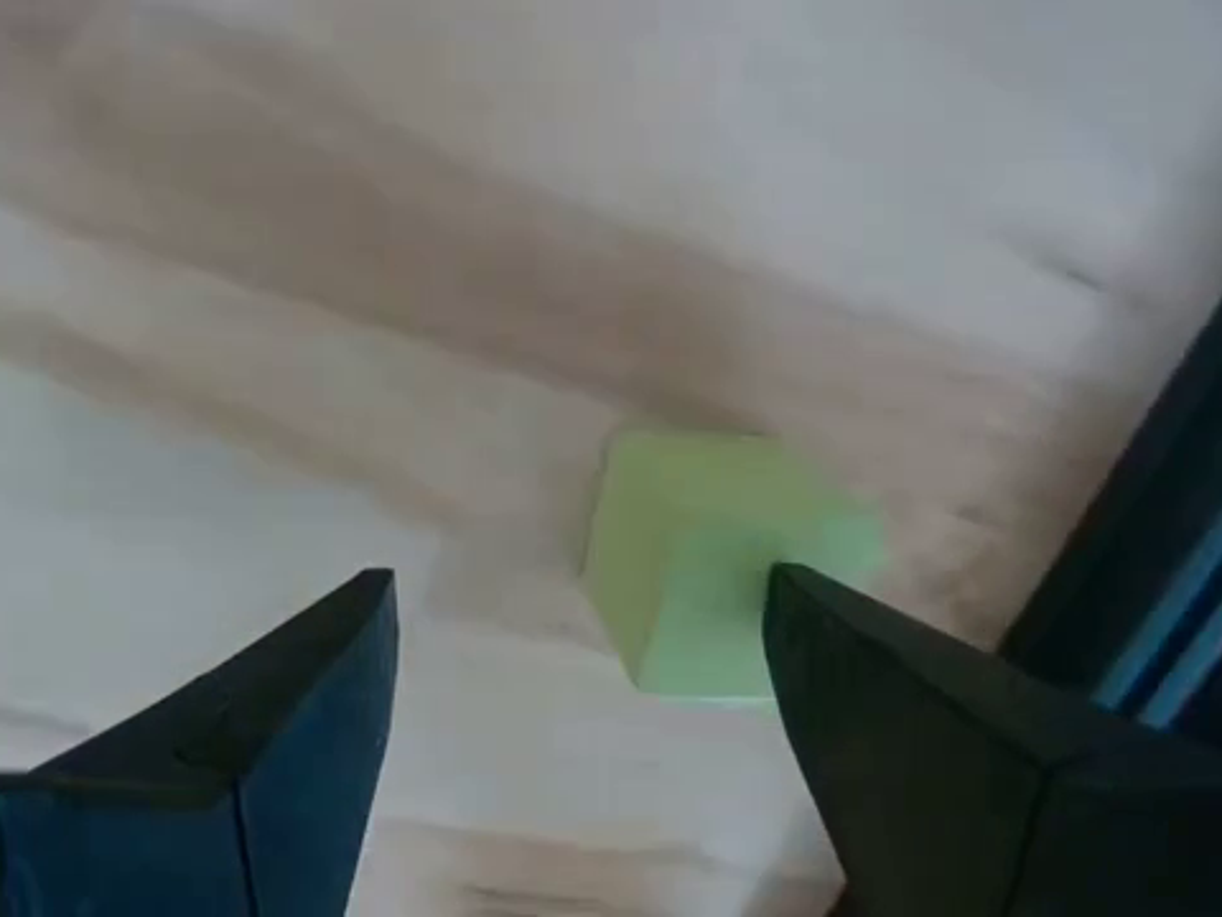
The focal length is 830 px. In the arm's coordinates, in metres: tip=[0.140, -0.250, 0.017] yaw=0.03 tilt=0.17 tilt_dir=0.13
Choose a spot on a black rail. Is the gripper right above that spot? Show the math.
Black rail: pixel (1210, 510)
Going straight down, the gripper lands at: (542, 528)
Error right in the image ≈ 0.112 m
Error up in the image ≈ 0.001 m
Image right, in the arm's axes = (cos(yaw), sin(yaw)) = (cos(0.03), sin(0.03)) = (1.000, 0.030)
Image up, in the arm's axes = (-sin(yaw), cos(yaw)) = (-0.030, 1.000)
Move = error right * image right + error up * image up = 0.112 * (1.000, 0.030) + 0.001 * (-0.030, 1.000) = (0.112, 0.004) m
Goal = tip + move = (0.140, -0.250) + (0.112, 0.004) = (0.252, -0.246) m
Length of the move = sqrt(0.112^2 + 0.004^2) = 0.112 m
Lined up (within 0.02 m)? 0.112 >= 0.02, so no
